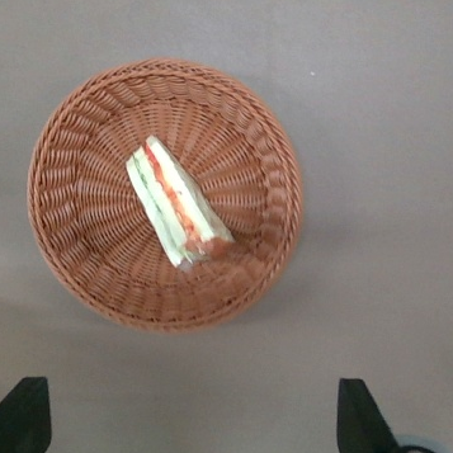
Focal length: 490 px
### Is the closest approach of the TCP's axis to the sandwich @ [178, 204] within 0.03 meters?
No

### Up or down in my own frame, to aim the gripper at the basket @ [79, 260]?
Down

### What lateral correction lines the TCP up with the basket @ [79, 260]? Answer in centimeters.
Left: 16.3 centimeters

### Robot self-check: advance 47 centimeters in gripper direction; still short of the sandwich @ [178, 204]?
No

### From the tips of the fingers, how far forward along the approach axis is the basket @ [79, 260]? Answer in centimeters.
39.7 centimeters

